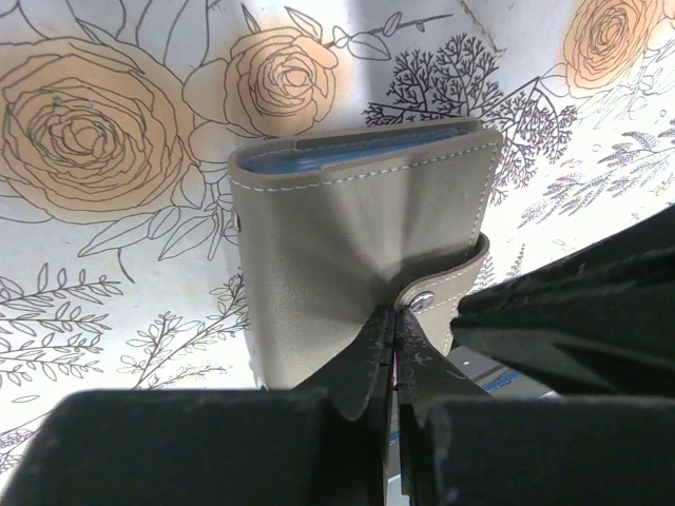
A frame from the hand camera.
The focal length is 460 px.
Question: What's the straight-line gap from fingertip to the taupe wallet near (362, 200)? A rough figure will do. Reply in plain English.
Answer: The fingertips are 5cm from the taupe wallet near (362, 200).

